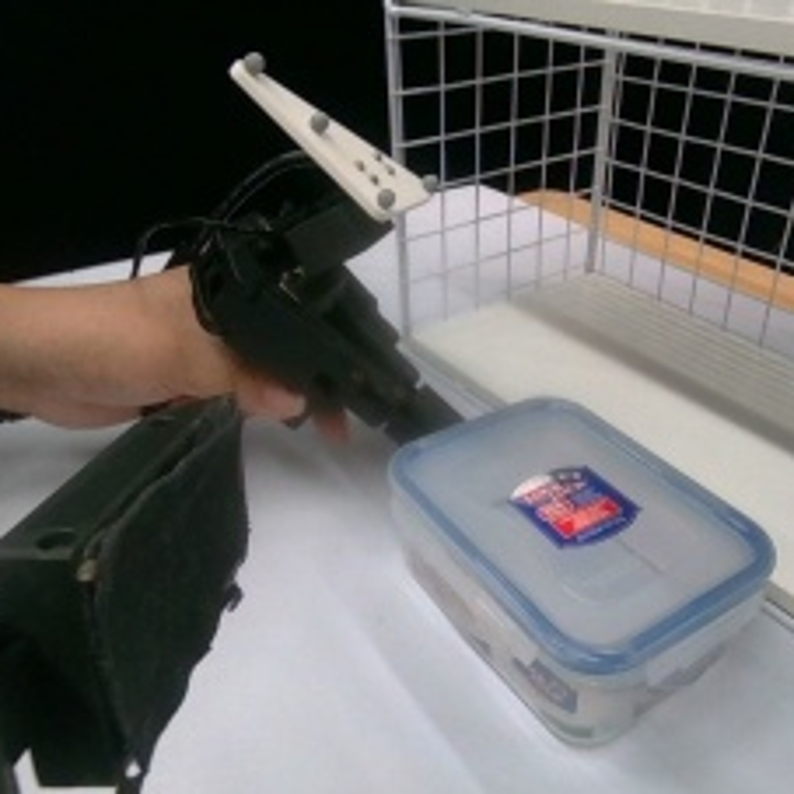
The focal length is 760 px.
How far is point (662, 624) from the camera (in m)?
0.22
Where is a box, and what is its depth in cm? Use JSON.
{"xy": [592, 568], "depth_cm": 23.5}
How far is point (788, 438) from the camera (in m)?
0.36
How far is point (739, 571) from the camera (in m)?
0.23
